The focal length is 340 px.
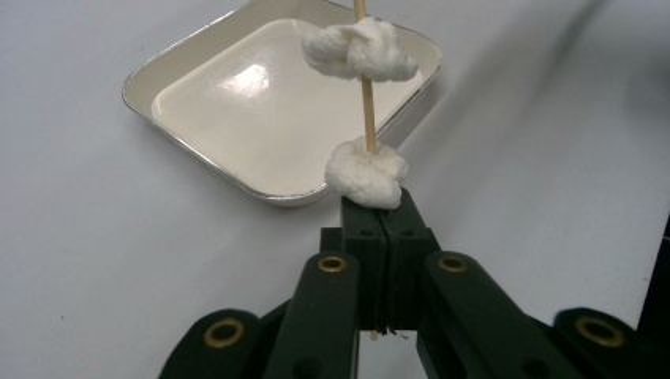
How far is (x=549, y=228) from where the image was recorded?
156 mm

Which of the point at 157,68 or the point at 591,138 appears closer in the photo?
the point at 591,138

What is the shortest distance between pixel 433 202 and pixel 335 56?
0.313ft

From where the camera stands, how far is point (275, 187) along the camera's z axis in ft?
0.57

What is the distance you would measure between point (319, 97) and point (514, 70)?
0.422 ft

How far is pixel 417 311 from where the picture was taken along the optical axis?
0.08 metres

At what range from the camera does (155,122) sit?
18.1 cm

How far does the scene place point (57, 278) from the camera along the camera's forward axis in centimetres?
15.1

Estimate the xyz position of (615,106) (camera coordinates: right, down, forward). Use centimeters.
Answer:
(16.4, -4.9, 19.9)

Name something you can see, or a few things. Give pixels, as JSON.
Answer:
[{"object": "wooden skewer", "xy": [367, 95]}]

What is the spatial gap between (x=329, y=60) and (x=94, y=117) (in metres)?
0.19

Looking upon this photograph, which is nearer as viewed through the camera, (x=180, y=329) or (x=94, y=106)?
(x=180, y=329)

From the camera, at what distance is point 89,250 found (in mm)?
158

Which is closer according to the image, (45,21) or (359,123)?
(359,123)

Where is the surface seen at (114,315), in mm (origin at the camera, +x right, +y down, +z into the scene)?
(-91, 52, 141)

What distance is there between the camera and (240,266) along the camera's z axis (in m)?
0.15

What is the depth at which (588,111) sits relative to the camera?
0.650ft

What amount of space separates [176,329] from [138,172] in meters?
0.09
